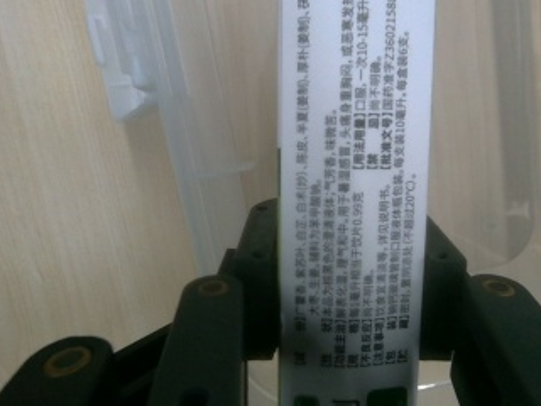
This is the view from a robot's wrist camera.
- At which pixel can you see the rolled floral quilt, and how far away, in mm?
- no rolled floral quilt in view
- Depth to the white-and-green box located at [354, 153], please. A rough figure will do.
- roughly 66 mm
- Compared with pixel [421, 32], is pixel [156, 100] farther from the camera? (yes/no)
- yes
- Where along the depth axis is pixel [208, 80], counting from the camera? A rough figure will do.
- roughly 209 mm
